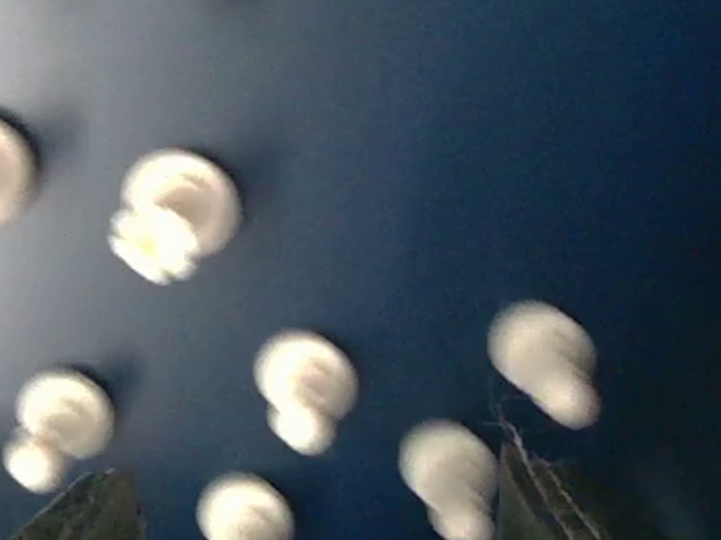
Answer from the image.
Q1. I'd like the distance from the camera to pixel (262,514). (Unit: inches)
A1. 6.7 in.

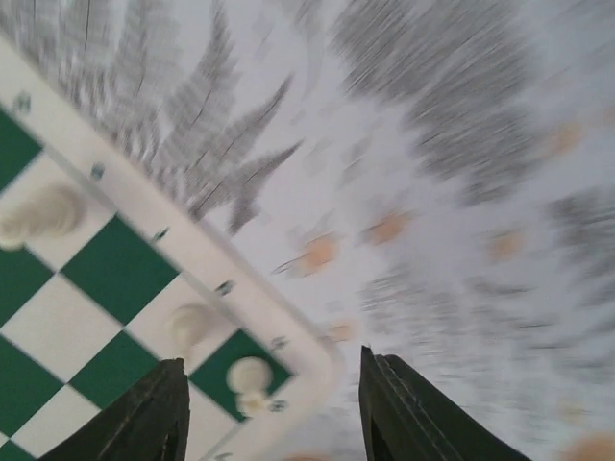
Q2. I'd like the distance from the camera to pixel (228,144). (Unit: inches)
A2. 6.9 in.

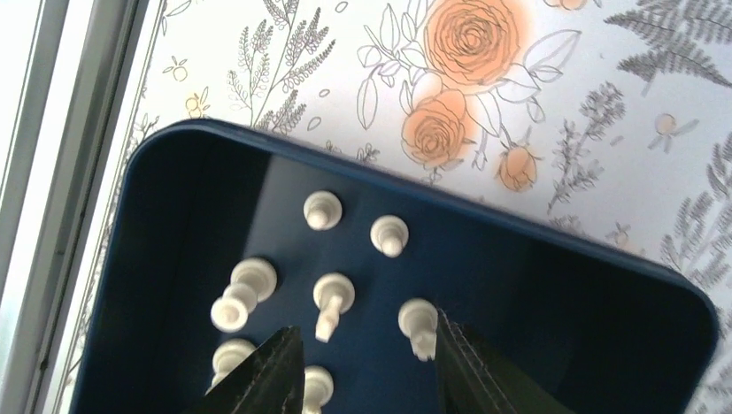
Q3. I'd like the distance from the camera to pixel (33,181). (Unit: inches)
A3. 6.4 in.

